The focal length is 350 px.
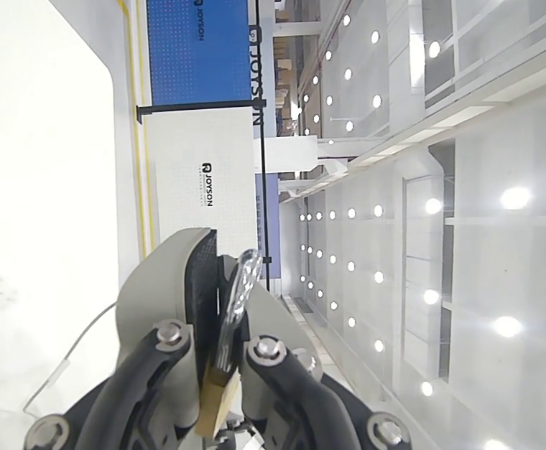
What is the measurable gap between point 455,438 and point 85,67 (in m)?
5.798

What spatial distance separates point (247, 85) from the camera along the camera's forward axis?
3095 mm

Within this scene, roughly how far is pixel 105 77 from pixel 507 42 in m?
4.676

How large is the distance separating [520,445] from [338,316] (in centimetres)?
370.0

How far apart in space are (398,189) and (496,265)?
6.369ft

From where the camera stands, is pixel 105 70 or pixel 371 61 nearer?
pixel 105 70

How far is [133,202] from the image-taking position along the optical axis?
9.426 ft

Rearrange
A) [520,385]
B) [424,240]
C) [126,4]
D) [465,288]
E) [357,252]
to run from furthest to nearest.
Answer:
[357,252] → [424,240] → [465,288] → [520,385] → [126,4]

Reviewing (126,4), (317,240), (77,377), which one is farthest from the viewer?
(317,240)

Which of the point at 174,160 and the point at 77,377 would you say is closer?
the point at 77,377

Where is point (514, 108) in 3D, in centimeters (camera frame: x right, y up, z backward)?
(267.6, 129.5, -419.9)

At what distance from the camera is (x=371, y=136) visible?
597.1 cm

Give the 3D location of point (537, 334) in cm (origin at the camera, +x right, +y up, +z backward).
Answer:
(282.3, -116.1, -378.6)

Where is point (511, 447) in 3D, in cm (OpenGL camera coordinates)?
(276.8, -255.4, -388.1)

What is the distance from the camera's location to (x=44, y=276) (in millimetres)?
396

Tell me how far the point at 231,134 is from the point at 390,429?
10.276 ft

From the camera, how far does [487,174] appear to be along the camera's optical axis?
4459 mm

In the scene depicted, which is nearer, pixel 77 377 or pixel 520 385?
pixel 77 377

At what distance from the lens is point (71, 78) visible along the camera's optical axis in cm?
49.2

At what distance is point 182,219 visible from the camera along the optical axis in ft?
9.964

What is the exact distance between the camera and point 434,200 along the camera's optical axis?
5207 millimetres

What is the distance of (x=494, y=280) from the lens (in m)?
4.282

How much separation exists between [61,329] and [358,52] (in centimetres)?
668.9
